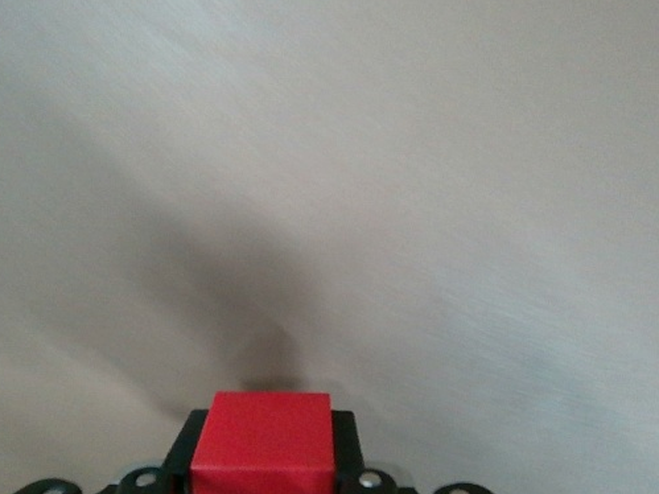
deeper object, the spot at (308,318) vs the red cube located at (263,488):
The spot at (308,318).
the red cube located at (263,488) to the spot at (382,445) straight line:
3.1 in.
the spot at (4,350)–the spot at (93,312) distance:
1.4 in.
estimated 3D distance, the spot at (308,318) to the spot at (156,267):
2.1 in.
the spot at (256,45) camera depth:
6.3 in.
